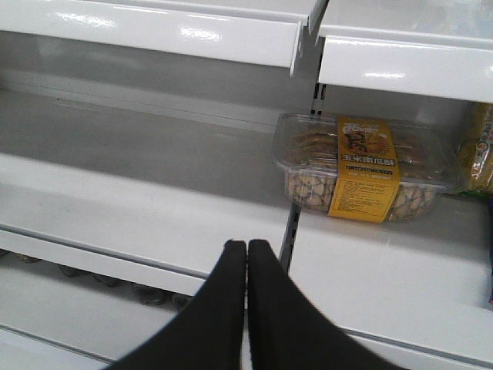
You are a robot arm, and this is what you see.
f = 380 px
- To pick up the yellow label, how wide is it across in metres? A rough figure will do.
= 0.07
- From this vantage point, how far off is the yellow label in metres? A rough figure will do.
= 0.47
